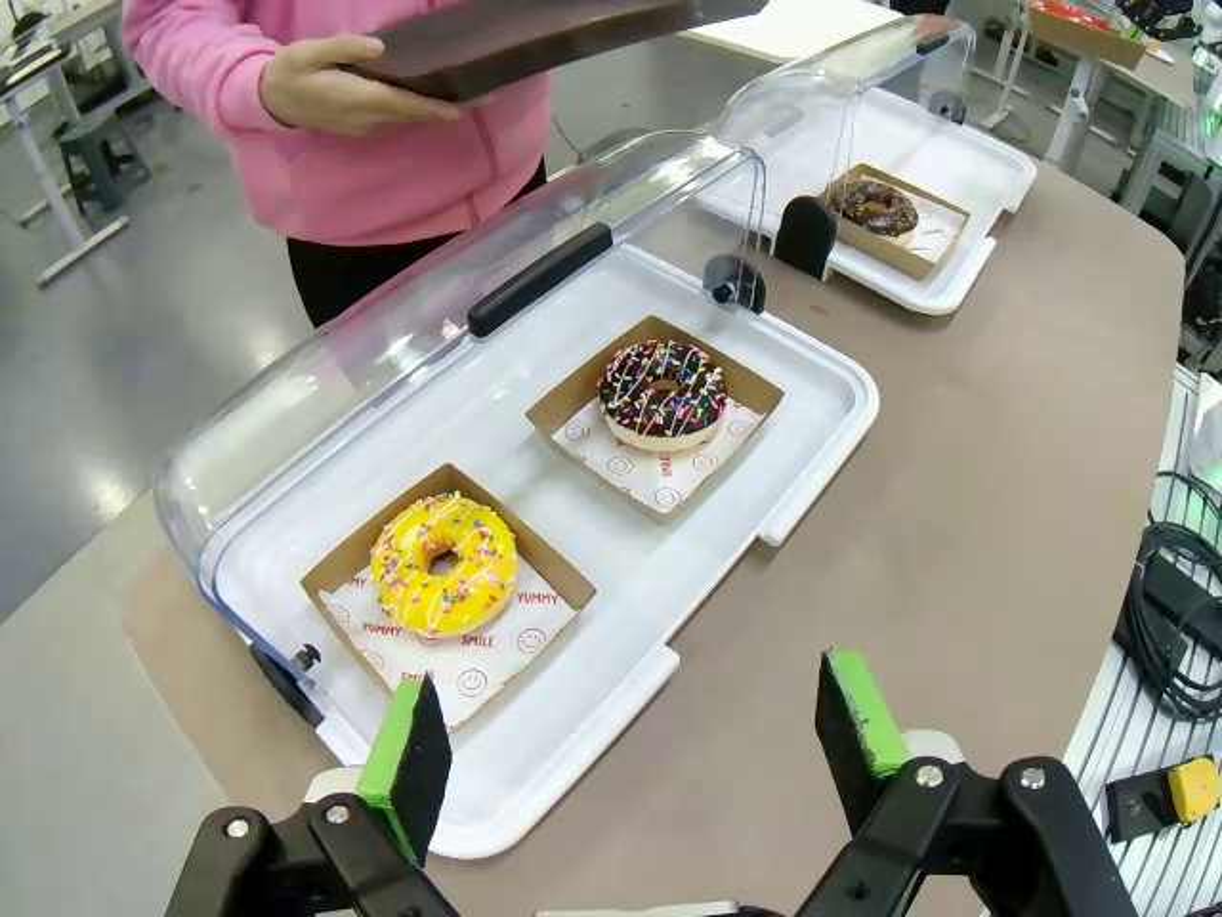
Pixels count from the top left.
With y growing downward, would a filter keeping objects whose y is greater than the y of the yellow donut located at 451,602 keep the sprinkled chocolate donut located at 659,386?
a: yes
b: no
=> b
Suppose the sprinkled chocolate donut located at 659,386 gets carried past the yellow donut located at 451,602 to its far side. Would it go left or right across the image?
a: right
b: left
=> b
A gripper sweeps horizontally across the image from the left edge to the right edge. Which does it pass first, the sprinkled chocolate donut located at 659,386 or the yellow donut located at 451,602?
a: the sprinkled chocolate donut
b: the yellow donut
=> b
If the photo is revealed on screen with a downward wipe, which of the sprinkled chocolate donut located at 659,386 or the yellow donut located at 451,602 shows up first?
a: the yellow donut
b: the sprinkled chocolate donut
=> b
